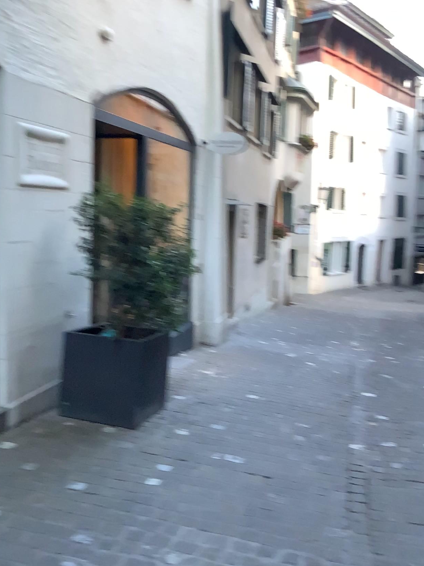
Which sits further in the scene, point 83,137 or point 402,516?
point 83,137

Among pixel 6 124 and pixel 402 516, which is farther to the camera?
pixel 6 124

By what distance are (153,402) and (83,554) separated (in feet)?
5.78

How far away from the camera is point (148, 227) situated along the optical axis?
3.91 m

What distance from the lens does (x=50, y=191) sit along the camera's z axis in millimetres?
3818

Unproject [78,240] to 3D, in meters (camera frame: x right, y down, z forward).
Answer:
(-0.98, -0.31, 4.00)

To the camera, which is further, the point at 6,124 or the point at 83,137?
the point at 83,137

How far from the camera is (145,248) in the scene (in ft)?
12.8

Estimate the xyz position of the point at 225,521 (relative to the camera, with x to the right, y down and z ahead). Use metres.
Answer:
(0.06, 1.13, 2.65)

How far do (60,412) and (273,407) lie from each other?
5.72 ft

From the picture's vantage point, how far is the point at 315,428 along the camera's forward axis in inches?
163

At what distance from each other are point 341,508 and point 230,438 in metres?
1.05

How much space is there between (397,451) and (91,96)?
134 inches

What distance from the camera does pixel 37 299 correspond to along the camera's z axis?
3915mm

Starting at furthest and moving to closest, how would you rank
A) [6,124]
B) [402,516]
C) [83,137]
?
1. [83,137]
2. [6,124]
3. [402,516]

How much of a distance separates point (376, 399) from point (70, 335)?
284cm

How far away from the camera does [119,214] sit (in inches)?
152

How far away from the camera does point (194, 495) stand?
2.87 m

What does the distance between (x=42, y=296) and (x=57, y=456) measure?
121cm

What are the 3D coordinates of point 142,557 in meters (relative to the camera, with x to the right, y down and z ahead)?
(-0.28, 1.12, 2.30)

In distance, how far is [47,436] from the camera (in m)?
3.50

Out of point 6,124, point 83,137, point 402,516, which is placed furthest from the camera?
point 83,137

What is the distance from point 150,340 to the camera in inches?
155
